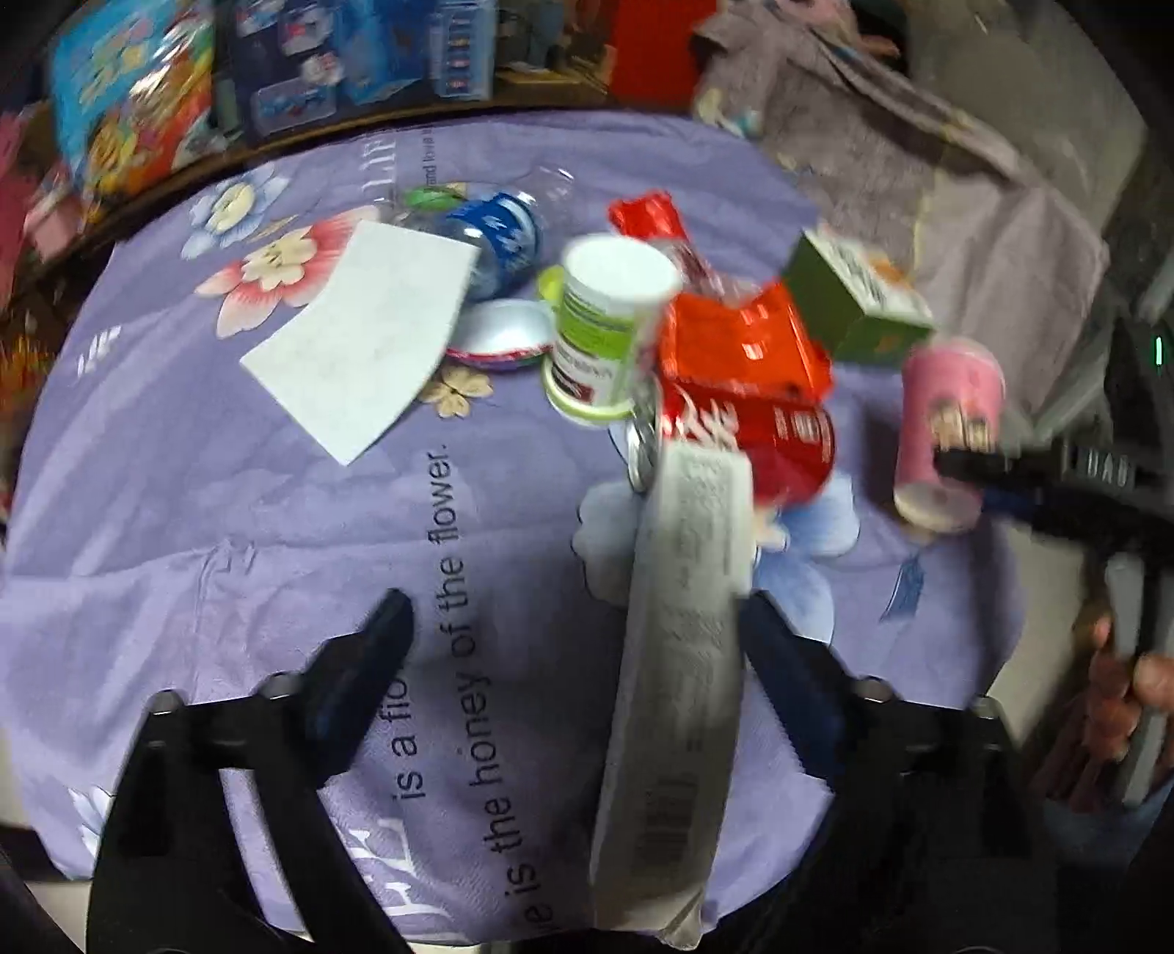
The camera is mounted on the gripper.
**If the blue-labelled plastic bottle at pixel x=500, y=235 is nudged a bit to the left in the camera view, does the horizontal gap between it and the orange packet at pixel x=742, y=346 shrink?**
no

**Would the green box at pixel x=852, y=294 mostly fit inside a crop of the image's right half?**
yes

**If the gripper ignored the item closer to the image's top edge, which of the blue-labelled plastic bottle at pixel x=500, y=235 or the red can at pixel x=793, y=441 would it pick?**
the red can

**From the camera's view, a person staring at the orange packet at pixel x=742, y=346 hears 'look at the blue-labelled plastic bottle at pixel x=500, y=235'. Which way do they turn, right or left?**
left

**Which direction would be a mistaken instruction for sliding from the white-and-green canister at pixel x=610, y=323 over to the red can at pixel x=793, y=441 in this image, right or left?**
left

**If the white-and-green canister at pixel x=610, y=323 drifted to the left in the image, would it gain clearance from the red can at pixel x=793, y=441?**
yes

